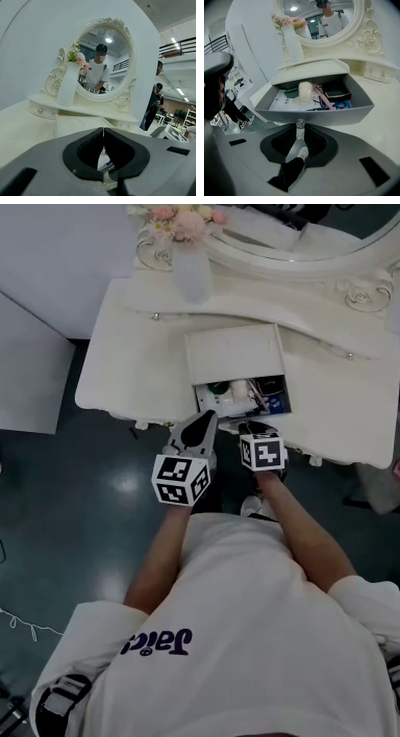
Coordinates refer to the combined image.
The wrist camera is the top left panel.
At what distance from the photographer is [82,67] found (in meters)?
0.39

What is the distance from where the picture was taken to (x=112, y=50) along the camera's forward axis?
50.9 centimetres

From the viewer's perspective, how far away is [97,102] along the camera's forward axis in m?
0.51

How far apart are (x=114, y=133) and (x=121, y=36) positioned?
70.8 cm

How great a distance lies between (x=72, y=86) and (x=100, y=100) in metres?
0.22

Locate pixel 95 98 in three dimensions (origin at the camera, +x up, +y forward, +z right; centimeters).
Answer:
(0.0, 49.8, -2.0)

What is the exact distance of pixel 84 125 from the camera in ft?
0.95

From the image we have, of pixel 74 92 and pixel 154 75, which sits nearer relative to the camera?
pixel 74 92

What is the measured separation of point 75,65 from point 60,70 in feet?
0.42

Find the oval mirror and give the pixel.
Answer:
(103, 58)

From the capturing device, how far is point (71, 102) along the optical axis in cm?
39.8

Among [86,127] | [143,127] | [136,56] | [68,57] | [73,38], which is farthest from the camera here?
[143,127]

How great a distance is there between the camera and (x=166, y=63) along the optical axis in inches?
74.15

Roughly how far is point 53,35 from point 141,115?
1.06m

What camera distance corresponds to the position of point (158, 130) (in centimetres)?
64.8

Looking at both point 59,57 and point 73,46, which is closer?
point 73,46

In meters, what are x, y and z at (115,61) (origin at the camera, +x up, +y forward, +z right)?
(0.308, 0.538, 0.144)

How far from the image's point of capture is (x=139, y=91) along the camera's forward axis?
0.61 metres
